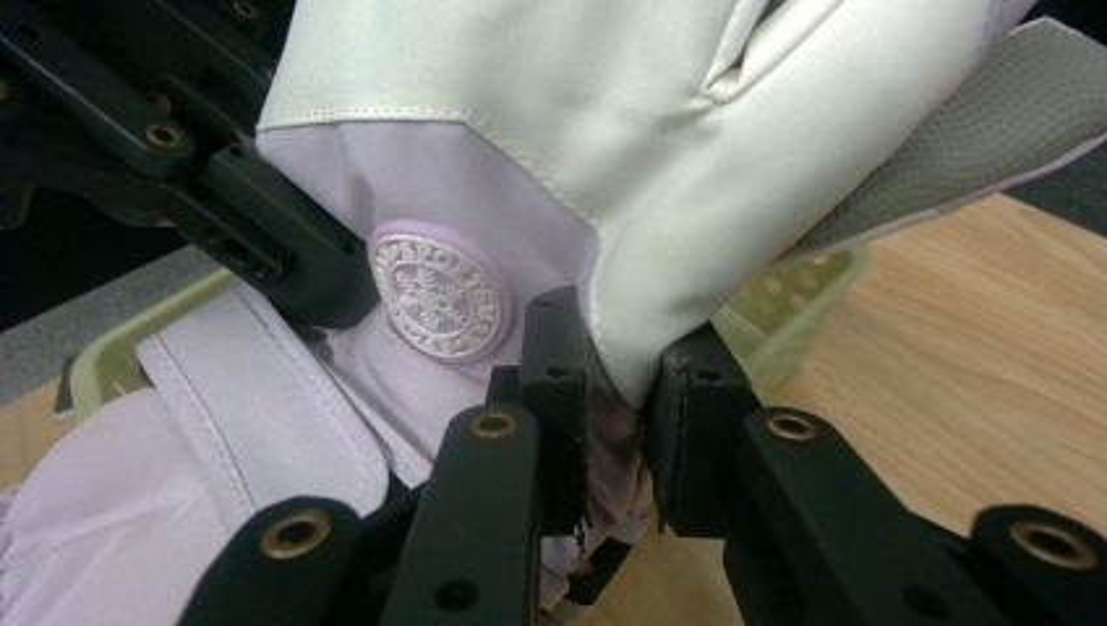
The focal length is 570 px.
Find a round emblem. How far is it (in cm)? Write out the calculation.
Location: (439, 283)
Endpoints: (409, 223), (477, 359)
Span in the image = √((477 - 409)² + (359 - 223)²) = 152 px
Real span ≈ 2.5 cm
Depth = focal length · real span / span in the image = 570 · 2.5 / 152 = 9.4 cm
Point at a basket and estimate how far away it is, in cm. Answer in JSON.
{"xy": [789, 296], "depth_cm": 27.1}
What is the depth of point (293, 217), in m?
0.094
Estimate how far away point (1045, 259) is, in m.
0.318
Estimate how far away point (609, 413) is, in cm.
9.6
